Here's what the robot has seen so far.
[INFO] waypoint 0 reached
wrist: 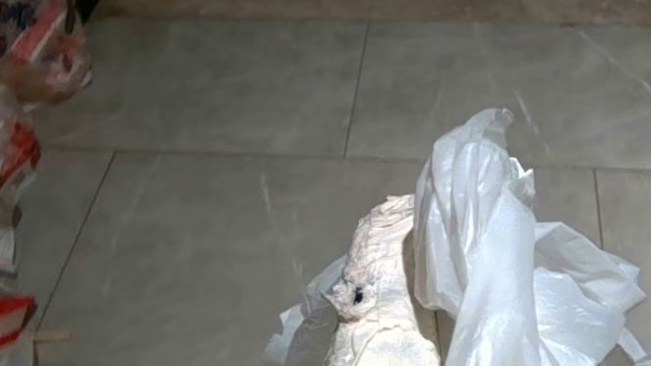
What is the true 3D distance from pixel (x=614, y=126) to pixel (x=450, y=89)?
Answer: 28.7 cm
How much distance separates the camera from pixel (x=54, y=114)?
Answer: 123.4 cm
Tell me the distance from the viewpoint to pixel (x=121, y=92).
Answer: 125.0 cm
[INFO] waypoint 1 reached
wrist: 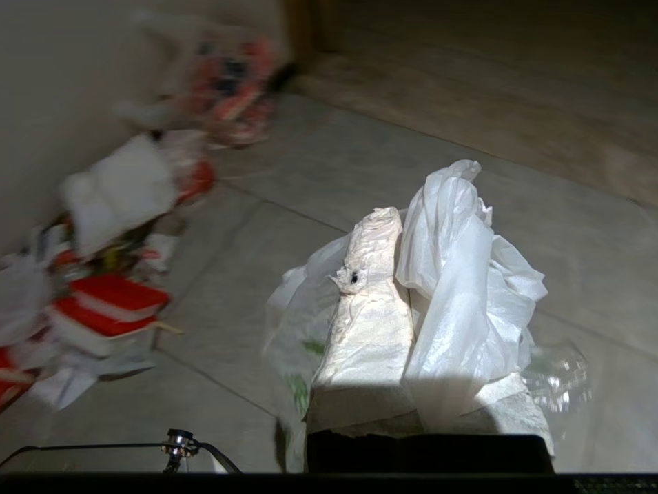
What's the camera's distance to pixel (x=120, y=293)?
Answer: 89.7 cm
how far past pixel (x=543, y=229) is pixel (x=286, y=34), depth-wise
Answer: 29.8 cm
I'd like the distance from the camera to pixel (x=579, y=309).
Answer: 83.2 cm
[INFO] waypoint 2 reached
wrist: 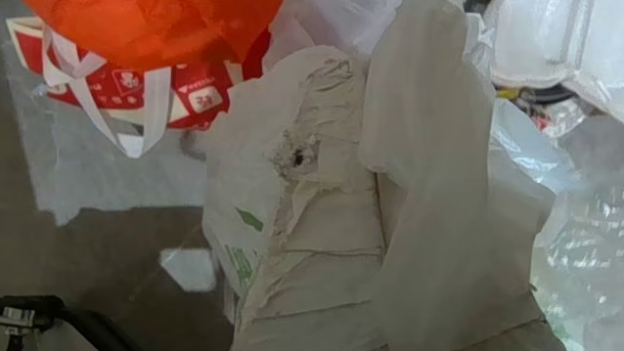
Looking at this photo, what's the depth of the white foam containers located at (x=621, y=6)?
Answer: 63.1 cm
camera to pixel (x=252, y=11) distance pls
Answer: 55.4 cm
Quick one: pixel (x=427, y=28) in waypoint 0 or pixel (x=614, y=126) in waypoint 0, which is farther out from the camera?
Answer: pixel (x=427, y=28) in waypoint 0
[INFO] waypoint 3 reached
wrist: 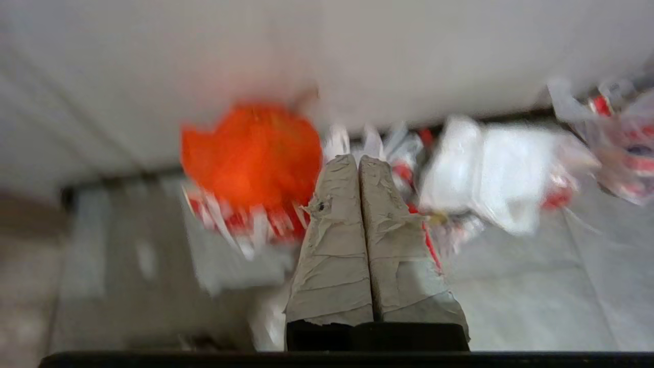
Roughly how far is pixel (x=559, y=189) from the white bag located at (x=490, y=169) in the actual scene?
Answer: 16.6 cm
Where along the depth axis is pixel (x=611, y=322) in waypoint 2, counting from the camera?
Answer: 72.8 cm
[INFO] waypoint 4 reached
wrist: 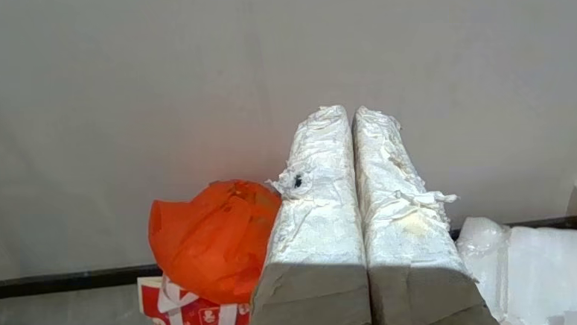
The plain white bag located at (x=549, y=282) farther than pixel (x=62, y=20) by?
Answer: 11.6 cm
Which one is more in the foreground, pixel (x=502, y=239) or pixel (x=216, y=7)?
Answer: pixel (x=216, y=7)
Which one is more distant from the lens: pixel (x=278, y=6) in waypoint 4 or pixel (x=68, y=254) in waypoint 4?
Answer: pixel (x=68, y=254) in waypoint 4
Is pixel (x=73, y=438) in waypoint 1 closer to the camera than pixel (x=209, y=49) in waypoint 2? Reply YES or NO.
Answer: NO
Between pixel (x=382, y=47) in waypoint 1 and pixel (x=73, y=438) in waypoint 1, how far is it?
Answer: 127.3 cm
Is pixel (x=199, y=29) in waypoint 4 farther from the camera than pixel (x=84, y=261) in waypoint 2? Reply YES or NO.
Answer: NO
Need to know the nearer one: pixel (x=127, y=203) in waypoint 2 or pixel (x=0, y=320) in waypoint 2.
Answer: pixel (x=0, y=320) in waypoint 2
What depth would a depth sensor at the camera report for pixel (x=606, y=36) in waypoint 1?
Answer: 130.3 cm
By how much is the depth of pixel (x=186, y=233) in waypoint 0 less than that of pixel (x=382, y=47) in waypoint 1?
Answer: 36.9 cm
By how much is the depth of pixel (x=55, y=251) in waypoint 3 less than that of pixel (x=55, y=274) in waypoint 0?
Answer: 17.1 cm
